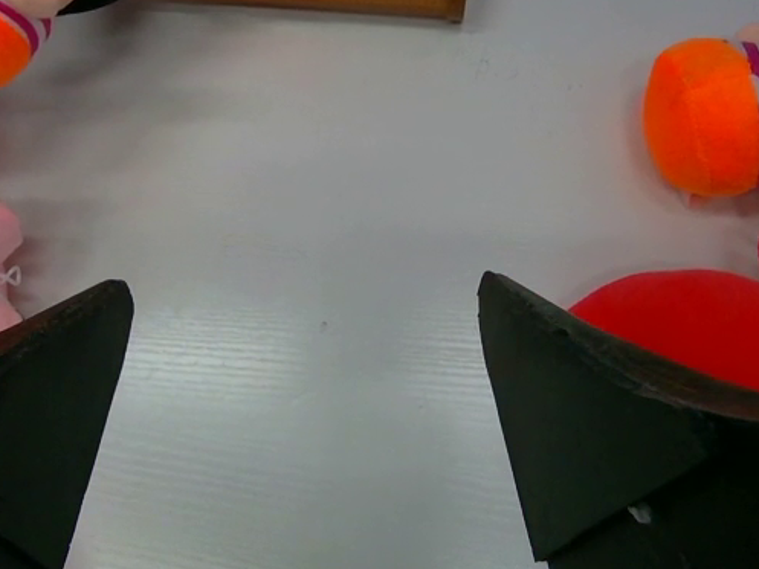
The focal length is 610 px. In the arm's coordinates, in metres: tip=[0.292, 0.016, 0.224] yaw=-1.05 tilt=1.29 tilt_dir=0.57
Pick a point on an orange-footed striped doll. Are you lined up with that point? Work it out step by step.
Orange-footed striped doll: pixel (726, 106)
Spot straight below the gripper: (373, 394)
Gap right in the picture ≈ 0.183 m
Gap up in the picture ≈ 0.121 m
Picture right, in the arm's axes = (cos(yaw), sin(yaw)) = (cos(-1.05), sin(-1.05)) = (0.498, -0.867)
Picture up, in the arm's axes = (-sin(yaw), cos(yaw)) = (0.867, 0.498)
Move = gap right × picture right + gap up × picture up = 0.183 × (0.498, -0.867) + 0.121 × (0.867, 0.498) = (0.196, -0.098) m
Goal = tip + move = (0.292, 0.016) + (0.196, -0.098) = (0.488, -0.082) m
Length of the move = √(0.196² + (-0.098)²) = 0.219 m
Lined up (within 0.02 m)? 0.219 ≥ 0.02, so no
